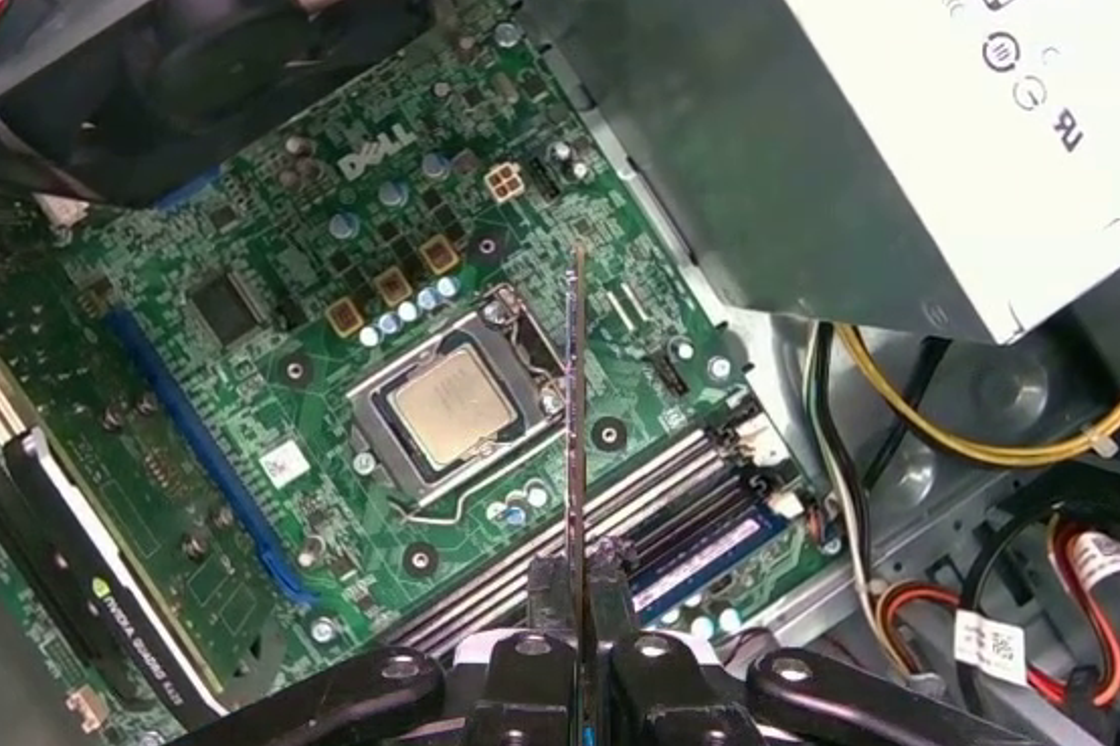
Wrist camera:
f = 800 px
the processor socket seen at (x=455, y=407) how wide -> Approx. 4.6 cm
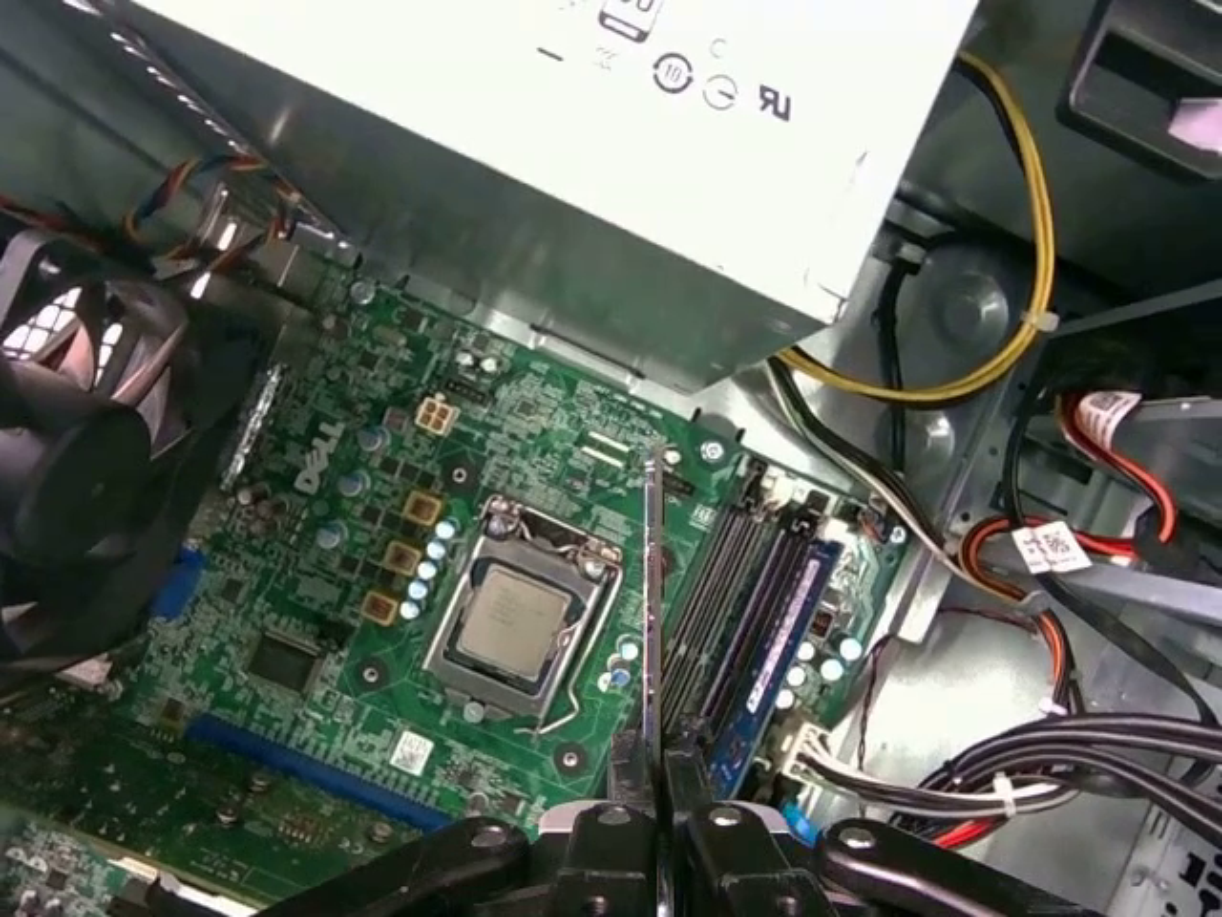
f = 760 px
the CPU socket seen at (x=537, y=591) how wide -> Approx. 4.9 cm
